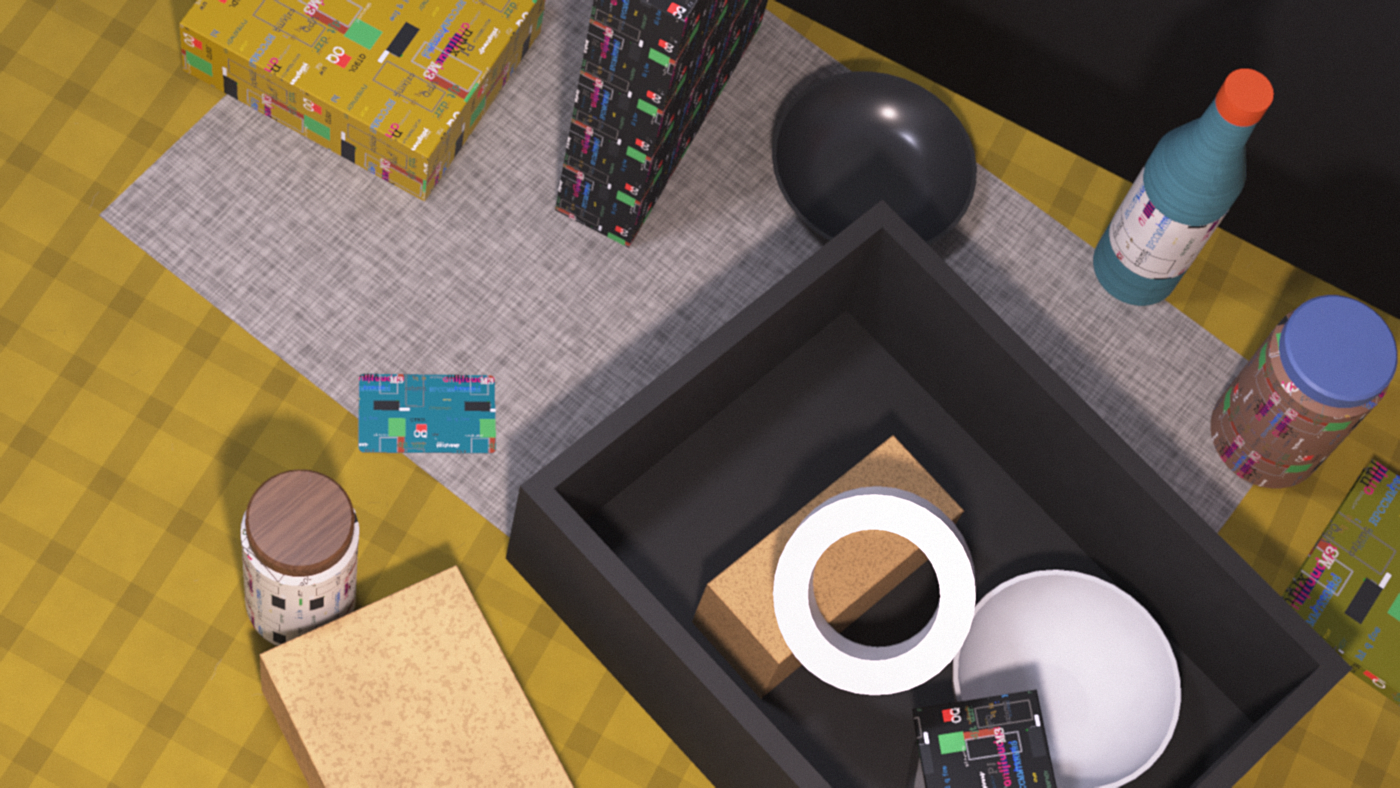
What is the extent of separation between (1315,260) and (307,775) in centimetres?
108.9

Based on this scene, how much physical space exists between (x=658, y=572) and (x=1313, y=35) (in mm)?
731

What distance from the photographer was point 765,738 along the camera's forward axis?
1.435 metres

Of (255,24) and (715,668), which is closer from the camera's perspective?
(715,668)

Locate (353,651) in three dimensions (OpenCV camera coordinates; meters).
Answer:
(-0.200, 0.149, 1.477)

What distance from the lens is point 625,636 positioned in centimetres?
149.8

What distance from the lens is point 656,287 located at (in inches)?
66.05

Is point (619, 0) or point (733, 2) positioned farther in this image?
point (733, 2)

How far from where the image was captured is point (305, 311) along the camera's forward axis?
1.635 meters

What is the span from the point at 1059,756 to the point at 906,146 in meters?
0.434

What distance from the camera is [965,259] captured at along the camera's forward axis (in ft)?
5.639

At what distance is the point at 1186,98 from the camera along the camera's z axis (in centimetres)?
210.1

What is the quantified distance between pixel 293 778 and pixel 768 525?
0.335 meters

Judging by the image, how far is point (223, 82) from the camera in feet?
5.511

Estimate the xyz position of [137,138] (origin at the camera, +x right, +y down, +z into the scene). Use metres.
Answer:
(-0.367, -0.167, 1.670)

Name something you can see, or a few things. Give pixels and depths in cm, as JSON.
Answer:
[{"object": "bowl", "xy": [1076, 672], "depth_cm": 159.9}]

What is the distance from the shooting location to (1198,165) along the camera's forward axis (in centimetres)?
157.7

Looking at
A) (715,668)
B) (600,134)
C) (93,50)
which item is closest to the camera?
(715,668)
